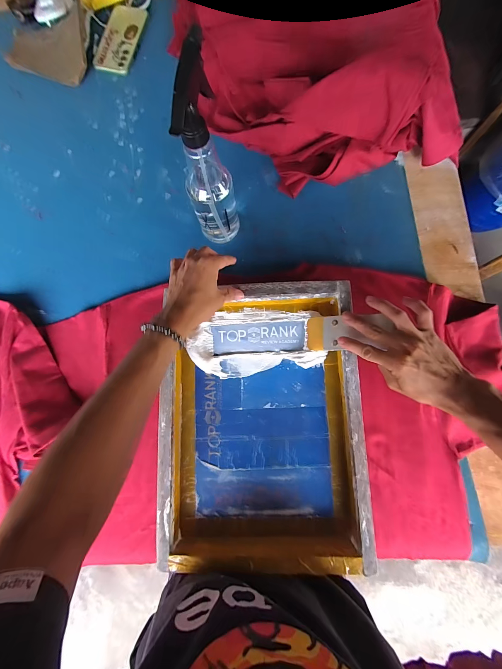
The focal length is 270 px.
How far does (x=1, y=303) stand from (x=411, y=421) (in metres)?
0.70

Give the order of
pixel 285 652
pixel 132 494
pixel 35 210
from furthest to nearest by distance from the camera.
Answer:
pixel 35 210, pixel 132 494, pixel 285 652

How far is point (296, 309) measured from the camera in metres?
0.45

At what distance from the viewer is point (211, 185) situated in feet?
1.24

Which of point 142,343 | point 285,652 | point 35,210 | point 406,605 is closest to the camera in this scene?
point 285,652

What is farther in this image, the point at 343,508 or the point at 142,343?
the point at 343,508

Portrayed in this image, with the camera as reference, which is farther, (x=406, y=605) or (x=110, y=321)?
(x=406, y=605)

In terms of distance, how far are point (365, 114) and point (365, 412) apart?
1.553ft

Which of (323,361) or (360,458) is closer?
(360,458)

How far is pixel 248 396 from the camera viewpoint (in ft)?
1.41

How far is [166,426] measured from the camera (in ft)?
1.28

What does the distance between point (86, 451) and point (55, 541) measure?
0.06 metres

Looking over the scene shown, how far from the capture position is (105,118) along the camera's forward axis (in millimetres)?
536

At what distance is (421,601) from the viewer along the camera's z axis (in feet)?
3.59

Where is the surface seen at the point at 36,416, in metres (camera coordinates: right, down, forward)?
(-0.333, 0.127, 0.413)

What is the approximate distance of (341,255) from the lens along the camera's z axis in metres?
0.46

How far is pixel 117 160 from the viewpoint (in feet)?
1.70

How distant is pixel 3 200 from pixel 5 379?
0.34 metres

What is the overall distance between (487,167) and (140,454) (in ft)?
5.16

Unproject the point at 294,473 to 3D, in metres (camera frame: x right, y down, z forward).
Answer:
(0.067, 0.212, 0.406)

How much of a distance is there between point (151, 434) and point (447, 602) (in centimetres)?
148.7

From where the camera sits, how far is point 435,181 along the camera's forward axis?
0.48 metres

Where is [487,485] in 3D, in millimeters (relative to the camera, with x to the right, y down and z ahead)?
(352, 224, 396)
